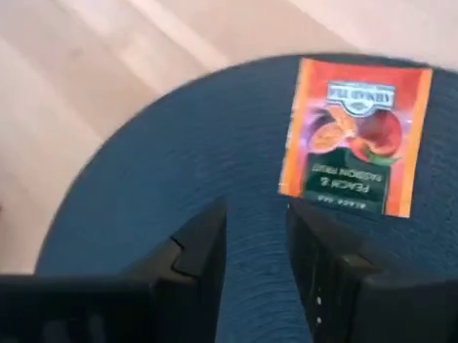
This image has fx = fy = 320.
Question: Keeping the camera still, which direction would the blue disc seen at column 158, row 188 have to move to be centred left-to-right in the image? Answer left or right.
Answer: right

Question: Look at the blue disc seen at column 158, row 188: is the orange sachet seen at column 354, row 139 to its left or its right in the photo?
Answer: right

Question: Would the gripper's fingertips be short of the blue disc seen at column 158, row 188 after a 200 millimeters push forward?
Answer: no

